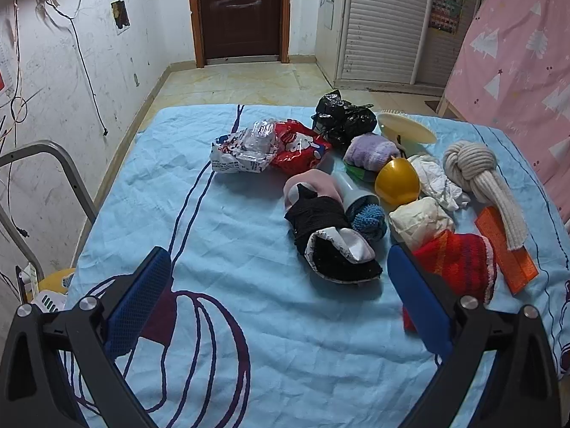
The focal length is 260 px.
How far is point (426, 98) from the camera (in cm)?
203.9
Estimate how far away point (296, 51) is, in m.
2.38
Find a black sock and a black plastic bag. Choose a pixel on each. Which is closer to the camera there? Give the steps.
Black sock: pixel (331, 247), depth ≈ 16.3 cm
Black plastic bag: pixel (342, 120), depth ≈ 26.6 cm
Compare the depths: 16.3 < 26.6
Answer: black sock
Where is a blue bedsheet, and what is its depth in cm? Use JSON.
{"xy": [233, 225], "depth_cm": 20.8}
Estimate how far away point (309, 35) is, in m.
2.26
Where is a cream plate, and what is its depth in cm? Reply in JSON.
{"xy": [404, 133], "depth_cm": 27.5}
